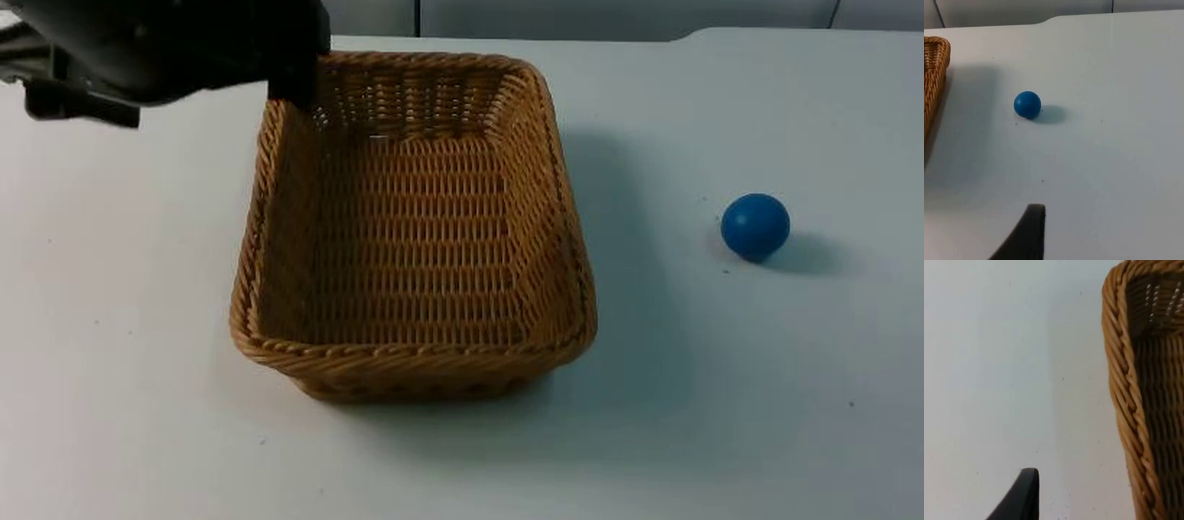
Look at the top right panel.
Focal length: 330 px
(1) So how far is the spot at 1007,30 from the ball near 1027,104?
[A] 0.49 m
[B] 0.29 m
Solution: B
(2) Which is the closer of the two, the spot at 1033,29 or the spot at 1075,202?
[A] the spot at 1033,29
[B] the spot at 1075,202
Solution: B
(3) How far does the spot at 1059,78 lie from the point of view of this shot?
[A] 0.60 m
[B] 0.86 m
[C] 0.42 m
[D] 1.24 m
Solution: A
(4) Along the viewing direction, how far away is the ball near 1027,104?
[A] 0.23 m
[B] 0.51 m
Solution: B
